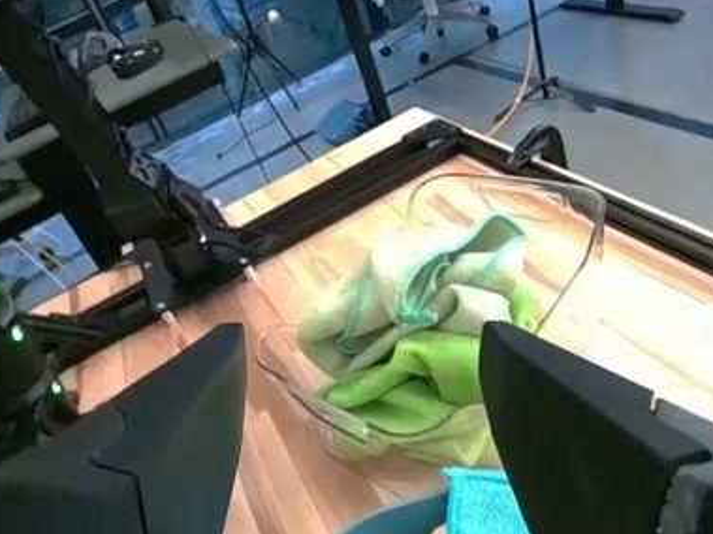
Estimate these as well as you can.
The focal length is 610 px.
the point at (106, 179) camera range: 598 mm.
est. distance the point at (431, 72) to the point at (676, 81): 1279 mm.
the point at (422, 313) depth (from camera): 417 mm.
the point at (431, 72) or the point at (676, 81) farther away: The point at (431, 72).
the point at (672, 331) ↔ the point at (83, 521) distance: 508 mm.
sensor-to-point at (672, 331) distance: 482 mm.
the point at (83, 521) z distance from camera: 46 mm.
